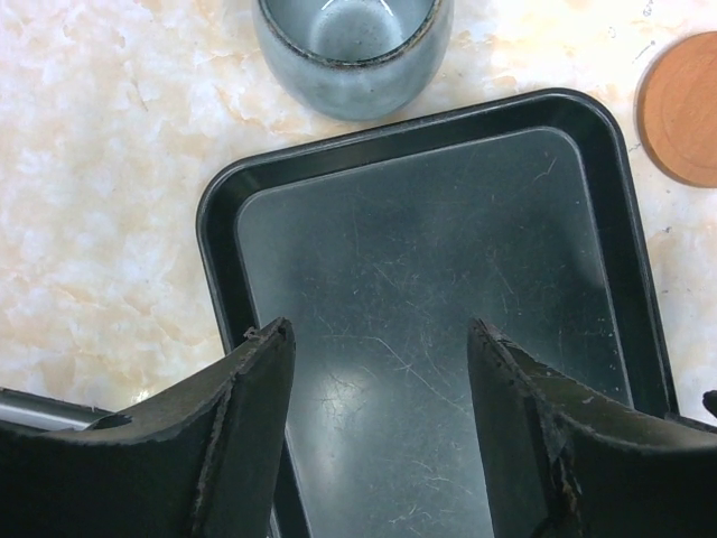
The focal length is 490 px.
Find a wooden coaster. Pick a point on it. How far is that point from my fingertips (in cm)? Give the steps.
Where the fingertips would meet: at (379, 332), depth ~ 14.9 cm
Wooden coaster: at (716, 94), depth ~ 28.1 cm
Forward = object depth - fingertip depth = 28.1 - 14.9 = 13.2 cm
Right of the fingertips ~ 19.8 cm
Down from the fingertips ~ -12.2 cm
Distance = sqrt(forward**2 + right**2 + down**2) = sqrt(13.2**2 + 19.8**2 + (-12.2)**2) = 26.7 cm
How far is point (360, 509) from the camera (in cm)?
29.6
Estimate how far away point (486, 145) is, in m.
0.286
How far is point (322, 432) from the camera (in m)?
0.294
